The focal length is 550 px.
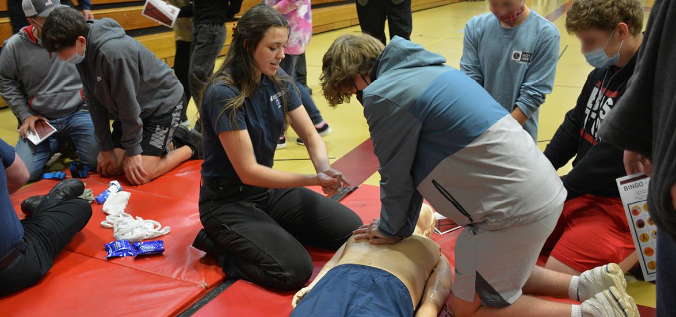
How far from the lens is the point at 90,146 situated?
3.62 meters

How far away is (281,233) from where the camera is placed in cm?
245

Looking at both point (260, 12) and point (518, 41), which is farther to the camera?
point (518, 41)

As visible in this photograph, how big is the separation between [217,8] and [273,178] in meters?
2.08

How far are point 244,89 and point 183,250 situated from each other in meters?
0.87

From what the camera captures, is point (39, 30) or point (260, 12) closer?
point (260, 12)

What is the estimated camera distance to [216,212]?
2.49 metres

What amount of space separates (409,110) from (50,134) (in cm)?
275

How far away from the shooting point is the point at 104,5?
640 centimetres

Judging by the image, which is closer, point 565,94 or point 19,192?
point 19,192

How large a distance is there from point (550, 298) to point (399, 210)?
756 mm

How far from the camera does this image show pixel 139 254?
2.60 m

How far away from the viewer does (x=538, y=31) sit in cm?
281

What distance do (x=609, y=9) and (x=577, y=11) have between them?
129 millimetres

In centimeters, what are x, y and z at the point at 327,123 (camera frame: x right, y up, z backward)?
(-9, 28, -446)

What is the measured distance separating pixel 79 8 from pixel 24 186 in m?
1.95

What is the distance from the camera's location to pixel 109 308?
2.22 metres

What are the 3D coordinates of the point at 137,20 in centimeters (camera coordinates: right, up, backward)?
(-236, 162, -648)

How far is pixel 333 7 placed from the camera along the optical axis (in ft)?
34.3

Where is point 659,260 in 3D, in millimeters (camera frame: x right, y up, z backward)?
(642, -204, -1102)

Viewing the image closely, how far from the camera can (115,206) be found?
10.1ft

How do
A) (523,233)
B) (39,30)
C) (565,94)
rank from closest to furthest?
(523,233) → (39,30) → (565,94)

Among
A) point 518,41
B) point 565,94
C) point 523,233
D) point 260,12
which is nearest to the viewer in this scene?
point 523,233
